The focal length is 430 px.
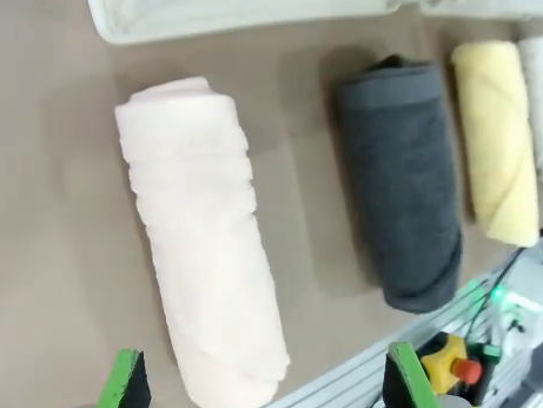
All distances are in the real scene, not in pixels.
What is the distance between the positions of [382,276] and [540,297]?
0.582 metres

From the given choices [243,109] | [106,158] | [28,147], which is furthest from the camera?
[243,109]

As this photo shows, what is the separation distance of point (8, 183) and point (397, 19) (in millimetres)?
366

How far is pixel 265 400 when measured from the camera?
26.8 centimetres

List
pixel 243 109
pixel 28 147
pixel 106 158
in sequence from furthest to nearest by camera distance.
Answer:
pixel 243 109
pixel 106 158
pixel 28 147

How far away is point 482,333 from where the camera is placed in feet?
2.420

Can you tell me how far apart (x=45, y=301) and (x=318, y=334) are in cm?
23.2

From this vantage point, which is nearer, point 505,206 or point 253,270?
point 253,270

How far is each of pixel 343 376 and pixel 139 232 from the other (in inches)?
17.13

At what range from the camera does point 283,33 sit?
32.5cm

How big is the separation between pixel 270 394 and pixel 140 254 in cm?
13.2

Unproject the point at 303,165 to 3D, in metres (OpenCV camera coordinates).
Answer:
(0.026, -0.031, 0.344)

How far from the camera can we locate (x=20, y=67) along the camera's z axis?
234 millimetres

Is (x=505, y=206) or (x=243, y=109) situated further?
(x=505, y=206)

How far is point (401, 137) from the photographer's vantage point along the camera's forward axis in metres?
0.310

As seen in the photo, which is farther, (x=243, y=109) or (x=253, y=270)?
(x=243, y=109)

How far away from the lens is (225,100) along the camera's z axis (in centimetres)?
24.0

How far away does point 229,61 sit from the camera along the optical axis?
0.305 metres

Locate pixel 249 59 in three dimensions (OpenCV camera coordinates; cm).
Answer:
(-1.6, -11.0, 31.3)

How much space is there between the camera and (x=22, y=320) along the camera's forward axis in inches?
9.73

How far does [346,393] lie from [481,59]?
495 millimetres

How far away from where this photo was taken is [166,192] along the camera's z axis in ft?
0.768

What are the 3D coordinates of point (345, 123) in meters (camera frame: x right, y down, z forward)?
(0.058, -0.064, 0.331)
